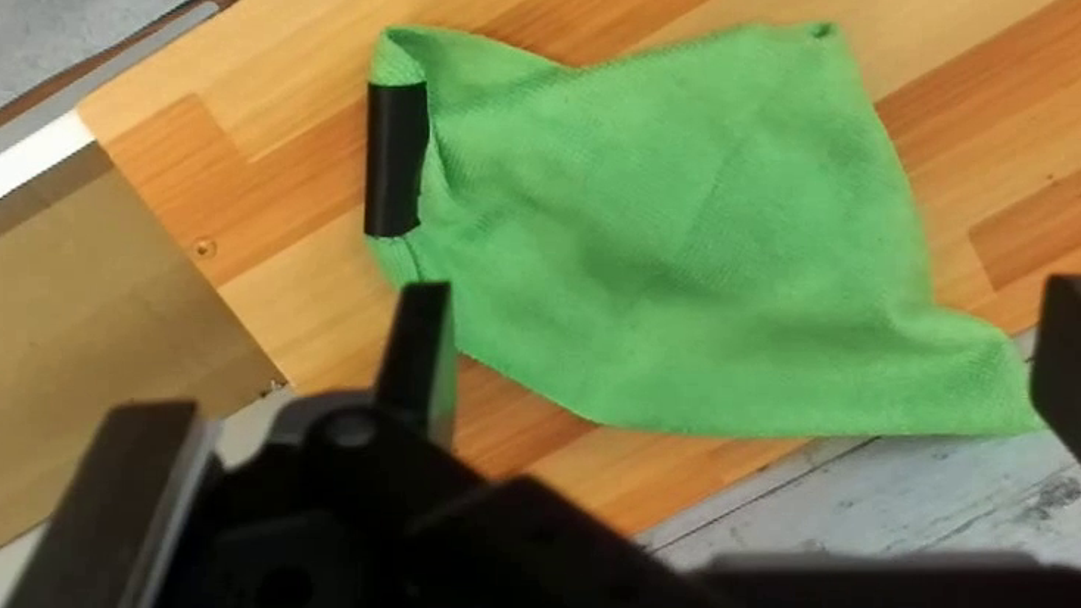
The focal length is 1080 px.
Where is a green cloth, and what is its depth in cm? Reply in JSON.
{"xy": [672, 242], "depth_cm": 31.3}
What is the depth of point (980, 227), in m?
0.357
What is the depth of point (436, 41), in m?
0.322
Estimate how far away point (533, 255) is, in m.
0.334
